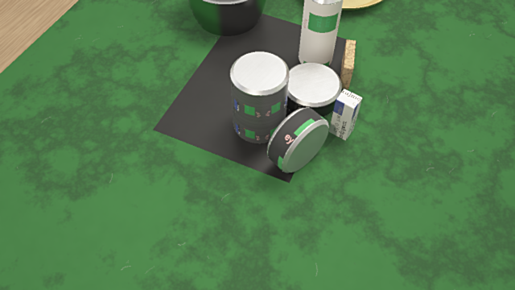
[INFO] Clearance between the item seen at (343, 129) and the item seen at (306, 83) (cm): 1.4 centimeters
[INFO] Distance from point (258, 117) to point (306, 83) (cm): 11.3 centimeters
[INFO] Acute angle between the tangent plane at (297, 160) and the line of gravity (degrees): 0°
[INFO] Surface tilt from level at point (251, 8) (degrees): 86°
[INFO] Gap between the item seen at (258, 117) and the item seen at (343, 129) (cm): 6.3 centimeters
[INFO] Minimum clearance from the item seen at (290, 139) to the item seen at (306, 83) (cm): 2.8 centimeters
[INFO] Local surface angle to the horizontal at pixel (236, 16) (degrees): 85°
